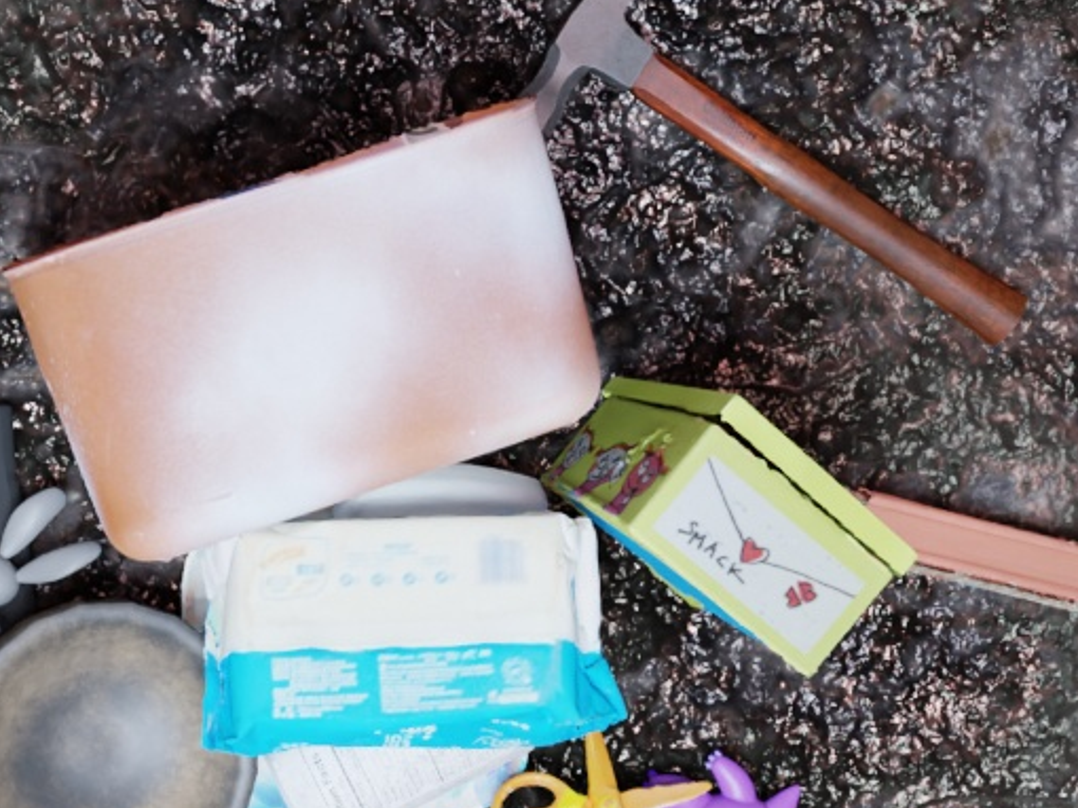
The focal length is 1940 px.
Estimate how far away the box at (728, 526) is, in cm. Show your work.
Opposite edges: (597, 402), (859, 619)
Physical size ≈ 17.1 cm
Apparent size = √((859 − 597)² + (619 − 402)²) = 340 px
Depth = focal length × physical size / apparent size = 1940 × 17.1 / 340 = 97.6 cm
